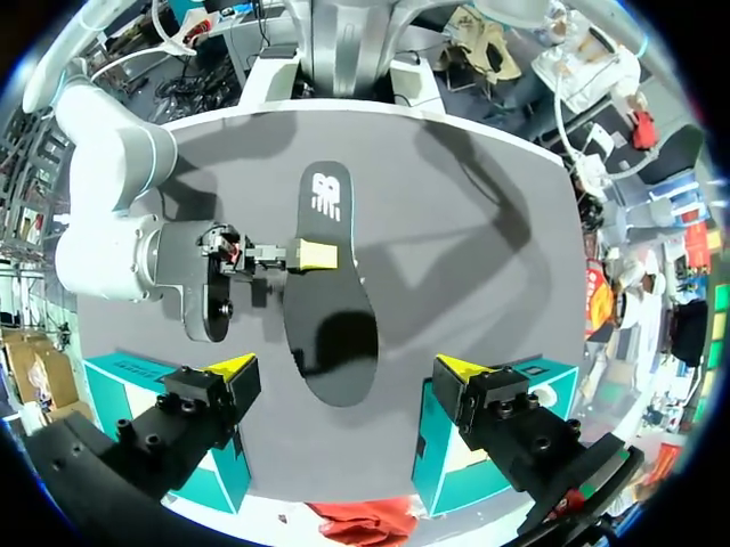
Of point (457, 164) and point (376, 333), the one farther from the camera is point (457, 164).
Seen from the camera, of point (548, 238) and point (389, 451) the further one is point (548, 238).
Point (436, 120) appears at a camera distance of fifty-two centimetres.
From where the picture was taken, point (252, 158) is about forty-six centimetres away.
